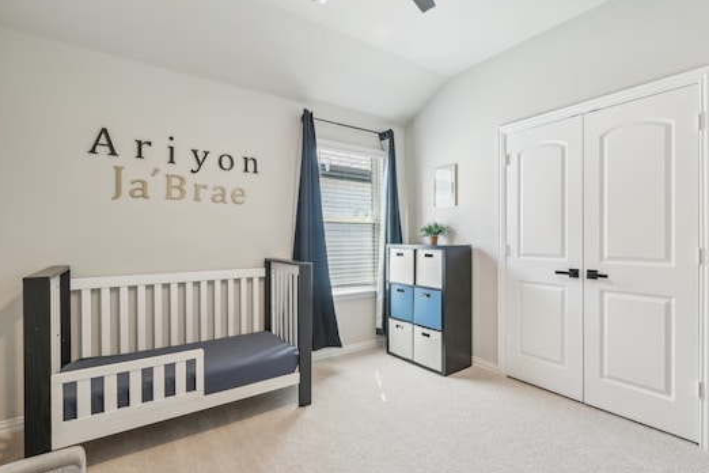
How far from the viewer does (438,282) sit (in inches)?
119

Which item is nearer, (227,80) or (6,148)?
(6,148)

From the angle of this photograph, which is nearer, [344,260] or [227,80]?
[227,80]

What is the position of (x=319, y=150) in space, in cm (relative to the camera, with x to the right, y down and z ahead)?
(-31, -83, 346)

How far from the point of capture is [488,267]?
304cm

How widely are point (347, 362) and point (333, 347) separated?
19 cm

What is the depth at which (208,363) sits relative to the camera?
7.35 feet

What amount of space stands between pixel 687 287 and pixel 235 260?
10.1 ft

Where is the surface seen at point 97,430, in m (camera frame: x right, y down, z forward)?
(-1.27, 0.97, 1.92)

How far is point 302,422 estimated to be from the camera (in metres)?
2.29

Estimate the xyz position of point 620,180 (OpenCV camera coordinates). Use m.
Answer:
(1.71, -0.36, 2.17)

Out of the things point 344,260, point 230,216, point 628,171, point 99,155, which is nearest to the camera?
point 628,171

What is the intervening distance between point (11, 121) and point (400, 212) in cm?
297

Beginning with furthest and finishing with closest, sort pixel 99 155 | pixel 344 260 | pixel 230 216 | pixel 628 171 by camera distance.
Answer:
pixel 344 260
pixel 230 216
pixel 99 155
pixel 628 171

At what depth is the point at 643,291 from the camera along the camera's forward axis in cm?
207

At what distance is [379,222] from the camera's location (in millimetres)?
3834

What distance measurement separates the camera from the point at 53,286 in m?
2.01

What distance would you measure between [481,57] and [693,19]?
1.45m

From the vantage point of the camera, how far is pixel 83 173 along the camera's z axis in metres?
2.50

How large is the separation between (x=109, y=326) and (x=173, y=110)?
5.16ft

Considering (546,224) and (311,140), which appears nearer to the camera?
(546,224)

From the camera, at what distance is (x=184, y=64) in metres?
2.75

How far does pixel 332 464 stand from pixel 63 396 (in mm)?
1348
